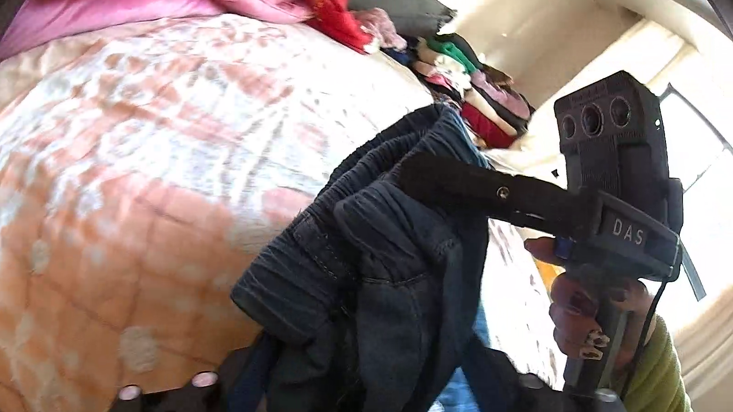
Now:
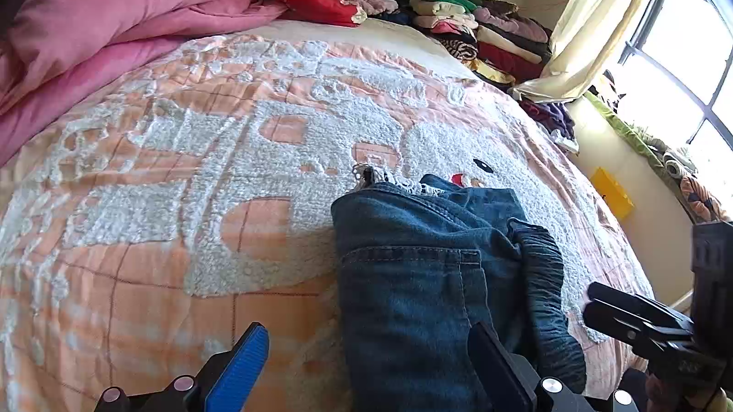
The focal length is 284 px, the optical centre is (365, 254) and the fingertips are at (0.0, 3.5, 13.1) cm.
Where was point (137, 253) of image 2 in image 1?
[183, 197]
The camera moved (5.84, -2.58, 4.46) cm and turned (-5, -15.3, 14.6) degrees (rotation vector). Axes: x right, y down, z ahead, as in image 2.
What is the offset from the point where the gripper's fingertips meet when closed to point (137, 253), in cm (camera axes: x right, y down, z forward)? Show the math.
Same point in image 1: (183, 197)
Lens distortion: too large to triangulate
Depth by eye ≈ 13.3 cm
Right of the camera ≈ -14.1 cm
Down from the camera ≈ 0.0 cm
Offset = (right, down, depth) - fingertips = (-14.1, 0.0, 13.3) - (0.0, 3.5, 13.1) = (-14.1, -3.5, 0.2) cm
Between the fingers? no
